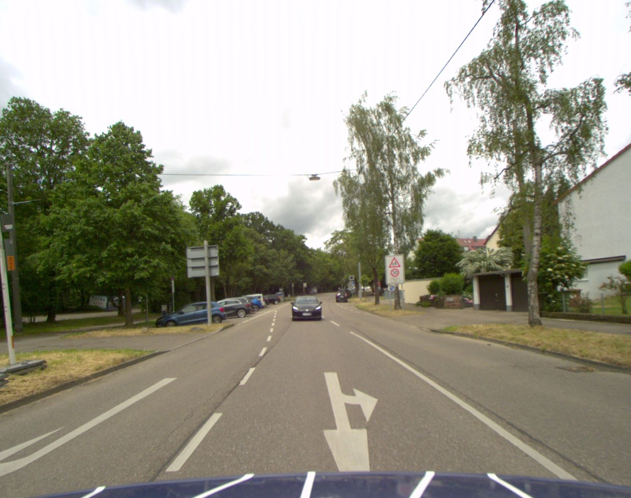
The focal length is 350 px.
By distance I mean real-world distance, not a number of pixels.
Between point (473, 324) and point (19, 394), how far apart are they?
51.6 ft

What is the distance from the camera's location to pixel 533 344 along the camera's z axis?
8.76 metres

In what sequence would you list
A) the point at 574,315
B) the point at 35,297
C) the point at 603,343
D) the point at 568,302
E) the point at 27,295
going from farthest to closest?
1. the point at 35,297
2. the point at 27,295
3. the point at 568,302
4. the point at 574,315
5. the point at 603,343

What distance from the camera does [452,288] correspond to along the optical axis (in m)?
26.4

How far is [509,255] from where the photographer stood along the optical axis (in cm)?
3090

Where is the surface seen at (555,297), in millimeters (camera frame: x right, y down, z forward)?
(10373, 2132, 15202)

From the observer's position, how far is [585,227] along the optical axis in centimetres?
2211

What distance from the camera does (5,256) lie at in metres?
6.51

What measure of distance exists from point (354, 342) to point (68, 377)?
785 cm

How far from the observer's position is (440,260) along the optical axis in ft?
192

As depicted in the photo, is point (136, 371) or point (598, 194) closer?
point (136, 371)

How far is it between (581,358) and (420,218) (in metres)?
19.5

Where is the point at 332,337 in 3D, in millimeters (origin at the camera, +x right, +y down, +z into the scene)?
(620, 3348, 12957)

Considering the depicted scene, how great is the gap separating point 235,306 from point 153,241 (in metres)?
7.15

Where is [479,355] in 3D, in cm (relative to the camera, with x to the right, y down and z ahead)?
(410, 269, 857)

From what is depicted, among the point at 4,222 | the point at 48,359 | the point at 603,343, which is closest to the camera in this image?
the point at 4,222

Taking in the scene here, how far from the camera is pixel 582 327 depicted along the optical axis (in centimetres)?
1217

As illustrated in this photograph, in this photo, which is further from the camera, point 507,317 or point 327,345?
point 507,317

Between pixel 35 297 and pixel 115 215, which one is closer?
pixel 115 215

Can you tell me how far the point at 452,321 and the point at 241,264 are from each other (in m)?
33.2

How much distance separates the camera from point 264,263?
57.2 m

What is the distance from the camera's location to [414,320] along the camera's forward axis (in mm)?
19229

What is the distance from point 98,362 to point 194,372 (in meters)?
2.52
